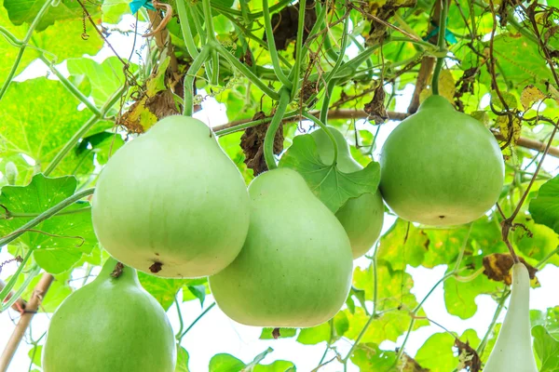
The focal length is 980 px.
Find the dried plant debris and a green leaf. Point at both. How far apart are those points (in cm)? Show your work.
Dried plant debris: at (257, 144), depth ~ 141.9 cm
Green leaf: at (329, 174), depth ~ 129.9 cm
Offset across the image ~ 10.8 cm
Depth offset = 141.9 - 129.9 = 12.0 cm
Straight-line distance = sqrt(offset across the image**2 + depth offset**2) = sqrt(10.8**2 + 12.0**2) = 16.1 cm
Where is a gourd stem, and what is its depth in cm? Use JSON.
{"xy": [275, 128], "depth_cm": 123.3}
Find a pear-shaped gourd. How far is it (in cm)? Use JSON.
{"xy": [172, 203], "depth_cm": 106.6}
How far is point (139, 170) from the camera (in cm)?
107.3
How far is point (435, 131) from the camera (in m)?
1.343
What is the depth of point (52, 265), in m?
1.579
